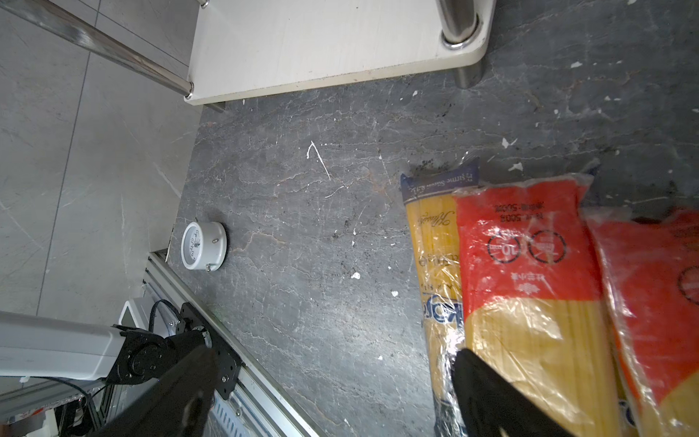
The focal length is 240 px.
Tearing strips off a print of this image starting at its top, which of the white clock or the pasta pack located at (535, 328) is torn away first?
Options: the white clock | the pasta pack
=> the white clock
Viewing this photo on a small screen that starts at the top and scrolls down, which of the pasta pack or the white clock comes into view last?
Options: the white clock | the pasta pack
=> the pasta pack
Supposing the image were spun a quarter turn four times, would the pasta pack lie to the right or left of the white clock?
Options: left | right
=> right
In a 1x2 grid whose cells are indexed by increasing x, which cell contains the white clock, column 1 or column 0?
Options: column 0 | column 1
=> column 0
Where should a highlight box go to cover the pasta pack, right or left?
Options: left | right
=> right
